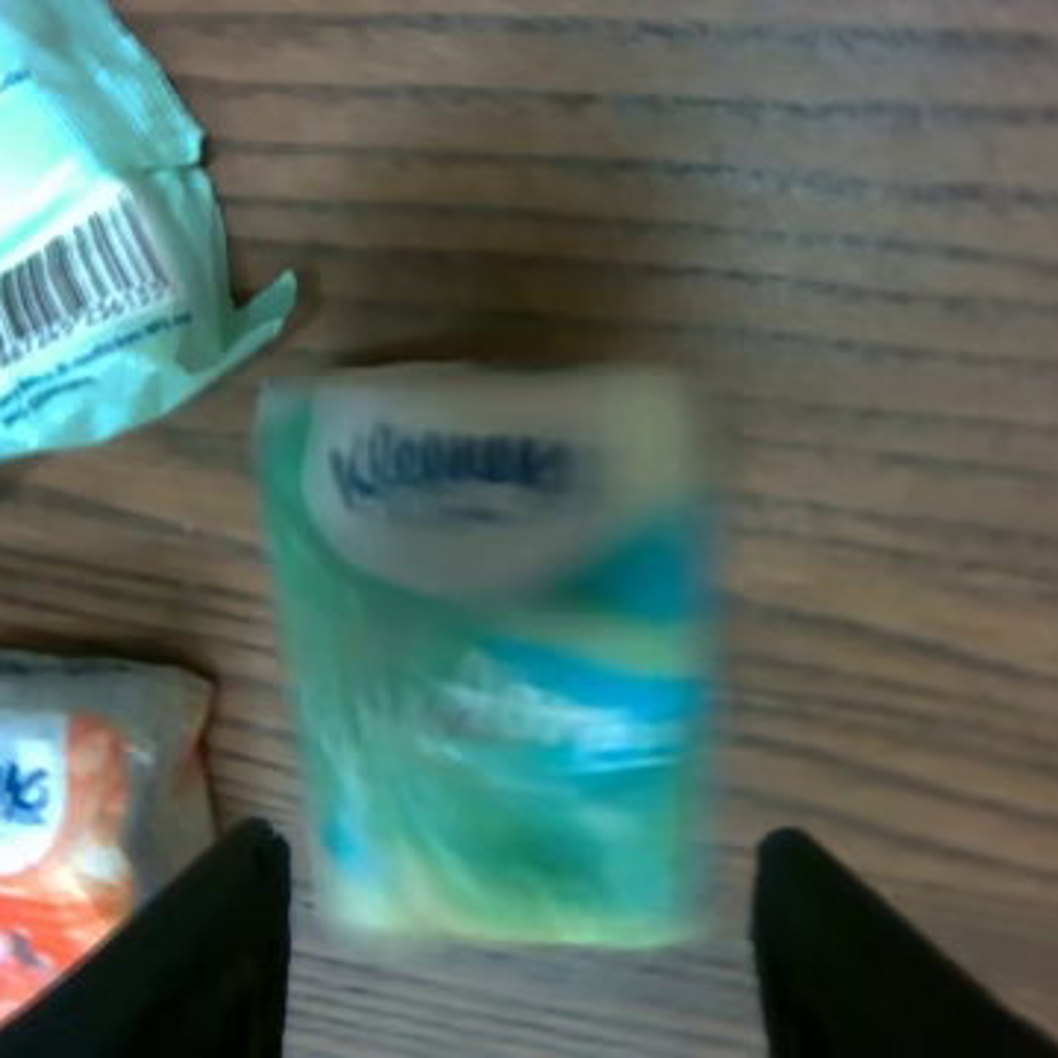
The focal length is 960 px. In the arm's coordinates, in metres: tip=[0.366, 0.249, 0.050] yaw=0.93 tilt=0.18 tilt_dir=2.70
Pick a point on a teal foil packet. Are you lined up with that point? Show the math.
Teal foil packet: at (480, 495)
Where the gripper would land: (550, 797)
Gap right in the picture ≈ -0.007 m
Gap up in the picture ≈ 0.035 m
Picture right, in the arm's axes = (cos(yaw), sin(yaw)) = (cos(0.93), sin(0.93)) = (0.598, 0.802)
Picture up, in the arm's axes = (-sin(yaw), cos(yaw)) = (-0.802, 0.598)
Move = gap right * picture right + gap up * picture up = -0.007 * (0.598, 0.802) + 0.035 * (-0.802, 0.598) = (-0.032, 0.015) m
Goal = tip + move = (0.366, 0.249) + (-0.032, 0.015) = (0.334, 0.264) m
Distance to move = sqrt((-0.032)^2 + 0.015^2) = 0.035 m
Lined up (within 0.02 m)? 0.035 >= 0.02, so no
